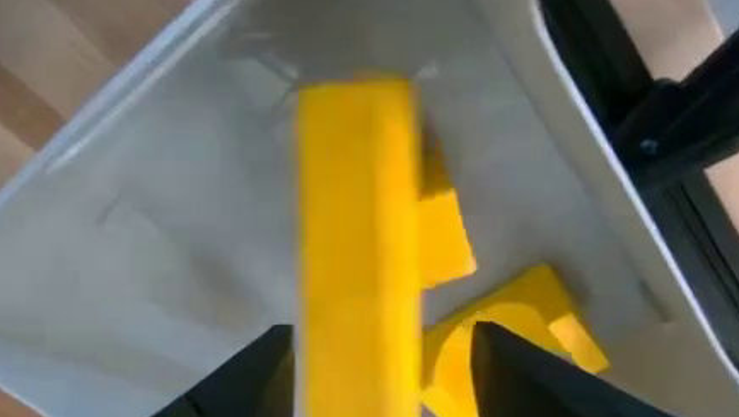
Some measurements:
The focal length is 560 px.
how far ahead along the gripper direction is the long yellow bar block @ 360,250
1.4 inches

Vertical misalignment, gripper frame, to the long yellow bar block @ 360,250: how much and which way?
up by 0.3 inches

